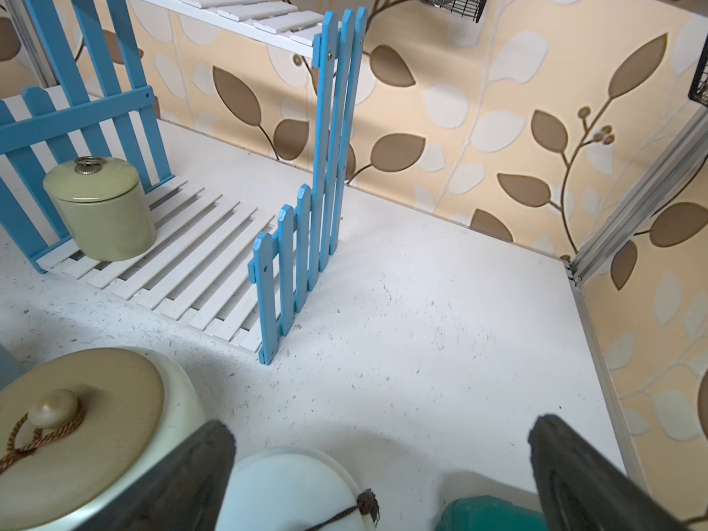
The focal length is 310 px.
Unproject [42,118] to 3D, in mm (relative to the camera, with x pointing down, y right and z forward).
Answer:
(-141, -321, 344)

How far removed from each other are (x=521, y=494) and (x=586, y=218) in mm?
474

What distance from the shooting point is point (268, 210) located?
0.548m

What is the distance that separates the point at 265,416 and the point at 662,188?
0.660 metres

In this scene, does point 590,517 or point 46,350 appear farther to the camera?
point 46,350

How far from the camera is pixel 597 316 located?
53.7 centimetres

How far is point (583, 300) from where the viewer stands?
574 millimetres

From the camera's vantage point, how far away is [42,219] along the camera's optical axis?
0.451 metres

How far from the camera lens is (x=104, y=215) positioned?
0.353 meters

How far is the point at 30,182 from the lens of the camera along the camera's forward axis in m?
0.358

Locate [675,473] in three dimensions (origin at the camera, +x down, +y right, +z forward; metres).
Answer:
(0.230, 0.379, 0.337)

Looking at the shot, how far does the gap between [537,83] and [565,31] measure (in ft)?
0.217

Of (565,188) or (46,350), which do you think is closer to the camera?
(46,350)

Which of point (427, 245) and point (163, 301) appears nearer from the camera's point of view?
point (163, 301)

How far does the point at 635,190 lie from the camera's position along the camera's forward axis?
0.491m

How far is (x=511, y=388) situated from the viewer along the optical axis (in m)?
0.383

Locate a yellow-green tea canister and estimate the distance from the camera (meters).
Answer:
[100, 207], 0.345 meters

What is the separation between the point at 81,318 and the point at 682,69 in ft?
2.695
